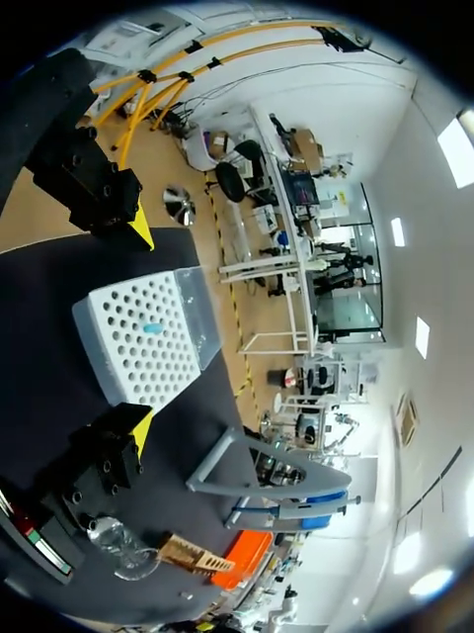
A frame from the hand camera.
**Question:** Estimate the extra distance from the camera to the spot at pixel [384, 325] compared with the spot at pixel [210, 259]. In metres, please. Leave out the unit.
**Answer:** 2.84

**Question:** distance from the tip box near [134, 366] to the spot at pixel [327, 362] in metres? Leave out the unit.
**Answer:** 4.54

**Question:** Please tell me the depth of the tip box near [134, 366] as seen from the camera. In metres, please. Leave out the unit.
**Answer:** 0.17

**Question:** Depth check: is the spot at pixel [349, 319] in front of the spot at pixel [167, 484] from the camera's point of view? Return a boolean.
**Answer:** false

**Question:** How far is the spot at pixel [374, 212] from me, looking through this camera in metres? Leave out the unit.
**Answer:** 3.81

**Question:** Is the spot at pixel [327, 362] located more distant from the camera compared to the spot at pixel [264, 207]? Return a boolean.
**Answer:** true

